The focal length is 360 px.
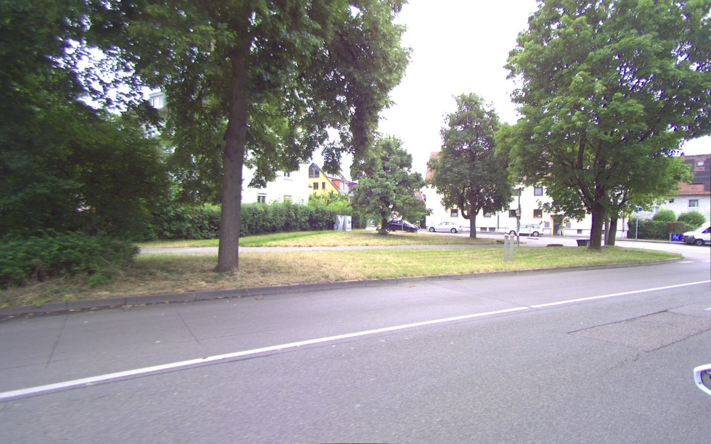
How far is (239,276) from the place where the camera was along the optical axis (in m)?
8.61

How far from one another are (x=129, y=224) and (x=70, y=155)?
6.11 ft

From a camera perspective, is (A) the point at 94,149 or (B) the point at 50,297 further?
(A) the point at 94,149

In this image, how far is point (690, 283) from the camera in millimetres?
10745

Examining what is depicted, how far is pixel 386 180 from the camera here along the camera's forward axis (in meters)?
27.6

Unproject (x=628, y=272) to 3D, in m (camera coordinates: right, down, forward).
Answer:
(9.73, 1.65, 13.12)

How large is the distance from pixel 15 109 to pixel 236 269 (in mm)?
5122

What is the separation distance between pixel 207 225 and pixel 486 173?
796 inches

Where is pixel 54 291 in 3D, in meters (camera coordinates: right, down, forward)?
(-5.39, 1.13, 6.49)

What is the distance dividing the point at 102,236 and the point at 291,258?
521cm

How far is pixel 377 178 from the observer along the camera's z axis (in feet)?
91.7

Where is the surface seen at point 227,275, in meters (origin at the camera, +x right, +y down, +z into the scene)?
(-3.06, 1.14, 8.53)

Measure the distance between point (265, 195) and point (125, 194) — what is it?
71.1 feet

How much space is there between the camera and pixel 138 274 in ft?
26.1

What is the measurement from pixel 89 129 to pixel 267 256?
6393 mm

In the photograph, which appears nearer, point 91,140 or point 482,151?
point 91,140

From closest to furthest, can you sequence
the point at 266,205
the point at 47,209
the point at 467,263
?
the point at 47,209 < the point at 467,263 < the point at 266,205

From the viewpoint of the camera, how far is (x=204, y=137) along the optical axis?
9.83m

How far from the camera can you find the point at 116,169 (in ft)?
29.0

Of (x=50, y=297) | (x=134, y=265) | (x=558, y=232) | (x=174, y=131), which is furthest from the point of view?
(x=558, y=232)

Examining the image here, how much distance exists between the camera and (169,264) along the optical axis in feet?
31.5

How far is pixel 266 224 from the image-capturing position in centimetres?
2566

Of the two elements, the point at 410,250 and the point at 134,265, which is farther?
the point at 410,250
